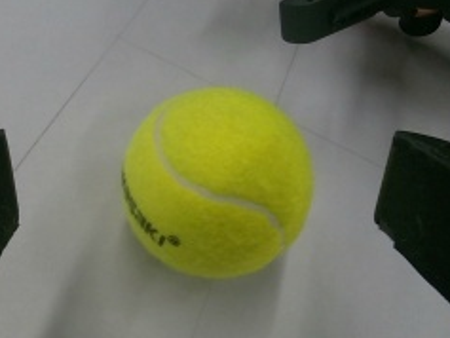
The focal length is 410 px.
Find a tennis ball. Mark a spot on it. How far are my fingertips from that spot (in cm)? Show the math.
Where the fingertips would meet: at (189, 168), depth: about 10.8 cm
Tennis ball: at (217, 160), depth: about 11.6 cm
Forward = object depth - fingertip depth = 11.6 - 10.8 = 0.8 cm
Right of the fingertips: about 0.8 cm
Down from the fingertips: about -0.3 cm
Distance = sqrt(forward^2 + right^2 + down^2) = sqrt(0.8^2 + 0.8^2 + (-0.3)^2) = 1.2 cm
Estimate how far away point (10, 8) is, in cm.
21.2
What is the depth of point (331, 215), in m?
0.197
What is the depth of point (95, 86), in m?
0.201
